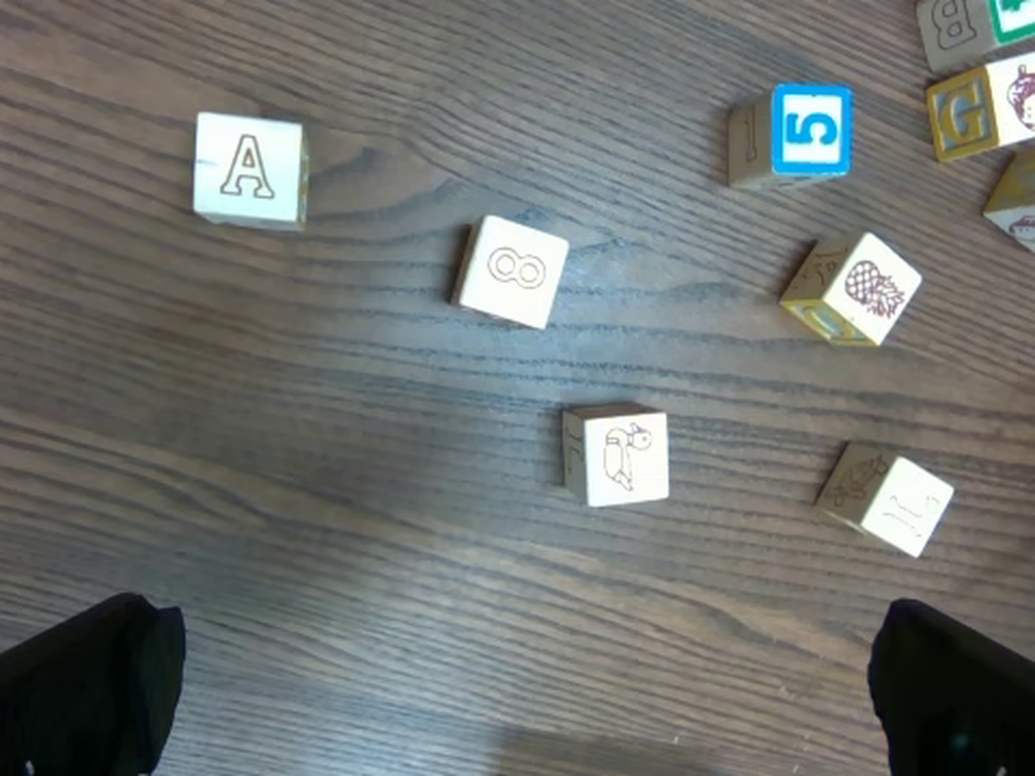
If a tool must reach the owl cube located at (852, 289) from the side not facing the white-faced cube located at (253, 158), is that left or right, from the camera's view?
right
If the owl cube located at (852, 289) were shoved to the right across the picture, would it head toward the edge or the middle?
the edge
